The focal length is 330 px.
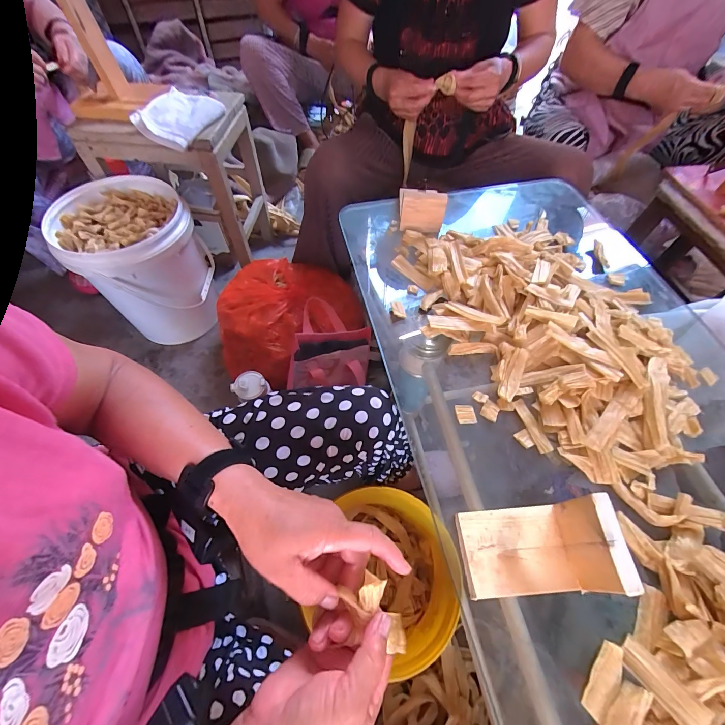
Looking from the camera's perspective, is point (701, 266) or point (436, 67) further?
point (701, 266)

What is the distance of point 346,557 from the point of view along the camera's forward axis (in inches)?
11.18

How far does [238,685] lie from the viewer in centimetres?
35.2

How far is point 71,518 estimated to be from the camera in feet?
0.692

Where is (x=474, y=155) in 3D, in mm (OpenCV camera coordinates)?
(283, -525, 842)

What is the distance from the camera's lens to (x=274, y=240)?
122.4cm

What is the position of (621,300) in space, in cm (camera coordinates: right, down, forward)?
(40.3, -9.7, 51.6)

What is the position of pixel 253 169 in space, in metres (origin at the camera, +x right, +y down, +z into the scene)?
(-0.334, -0.594, 1.022)

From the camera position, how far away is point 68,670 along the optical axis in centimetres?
19.6

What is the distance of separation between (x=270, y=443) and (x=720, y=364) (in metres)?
0.653

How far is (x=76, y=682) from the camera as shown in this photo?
0.651 feet

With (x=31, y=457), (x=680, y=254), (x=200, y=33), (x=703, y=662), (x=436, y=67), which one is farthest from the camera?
(x=200, y=33)

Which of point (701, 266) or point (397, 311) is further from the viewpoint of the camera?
point (701, 266)

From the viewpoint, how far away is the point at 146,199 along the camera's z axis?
0.838 m

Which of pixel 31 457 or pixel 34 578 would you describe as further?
pixel 31 457

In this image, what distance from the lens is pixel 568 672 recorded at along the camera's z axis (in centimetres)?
56.2

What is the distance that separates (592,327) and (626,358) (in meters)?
0.056

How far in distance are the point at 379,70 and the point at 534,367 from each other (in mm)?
704

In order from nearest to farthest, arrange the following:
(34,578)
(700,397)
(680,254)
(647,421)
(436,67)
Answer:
(34,578) < (647,421) < (700,397) < (436,67) < (680,254)

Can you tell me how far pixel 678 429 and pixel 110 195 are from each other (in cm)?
119.2

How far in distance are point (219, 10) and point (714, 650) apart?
2.162 m

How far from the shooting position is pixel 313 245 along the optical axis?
0.916 meters

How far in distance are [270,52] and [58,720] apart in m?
1.506
